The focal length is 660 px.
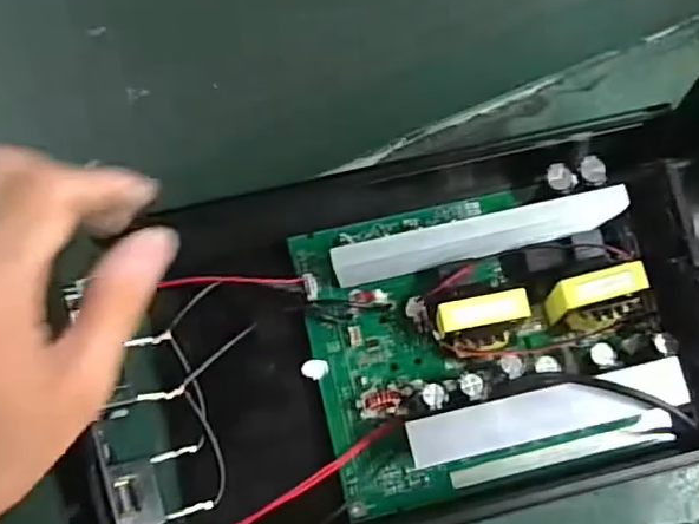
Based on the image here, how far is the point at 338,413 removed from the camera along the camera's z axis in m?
0.36

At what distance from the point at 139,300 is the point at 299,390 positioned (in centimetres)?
15.0

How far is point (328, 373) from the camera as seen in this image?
370 millimetres

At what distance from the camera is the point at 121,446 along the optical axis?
1.274 feet

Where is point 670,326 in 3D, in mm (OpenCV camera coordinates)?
(179, 36, 349)

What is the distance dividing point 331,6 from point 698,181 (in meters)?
0.36

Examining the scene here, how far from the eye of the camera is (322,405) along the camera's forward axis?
1.200 ft

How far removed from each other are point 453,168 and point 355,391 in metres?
0.14

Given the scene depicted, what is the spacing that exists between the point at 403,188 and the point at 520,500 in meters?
0.19

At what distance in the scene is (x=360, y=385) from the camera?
0.37 metres

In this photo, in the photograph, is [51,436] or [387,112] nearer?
[51,436]

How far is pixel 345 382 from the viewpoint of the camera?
36.8cm

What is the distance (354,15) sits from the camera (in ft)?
1.90

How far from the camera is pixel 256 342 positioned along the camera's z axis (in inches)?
15.47

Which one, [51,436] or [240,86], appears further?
[240,86]

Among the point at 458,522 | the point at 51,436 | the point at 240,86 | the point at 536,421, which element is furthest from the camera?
the point at 240,86

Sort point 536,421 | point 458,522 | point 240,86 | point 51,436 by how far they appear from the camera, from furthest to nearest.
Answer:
1. point 240,86
2. point 458,522
3. point 536,421
4. point 51,436

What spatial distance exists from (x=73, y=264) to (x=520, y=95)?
0.986 feet

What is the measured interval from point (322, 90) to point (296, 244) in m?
0.23

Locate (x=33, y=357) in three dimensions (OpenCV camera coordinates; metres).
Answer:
(-0.100, 0.032, 0.227)

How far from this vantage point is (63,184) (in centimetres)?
24.6

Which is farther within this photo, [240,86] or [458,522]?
[240,86]

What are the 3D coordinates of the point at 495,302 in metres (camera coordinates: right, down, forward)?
(0.074, 0.021, 0.326)
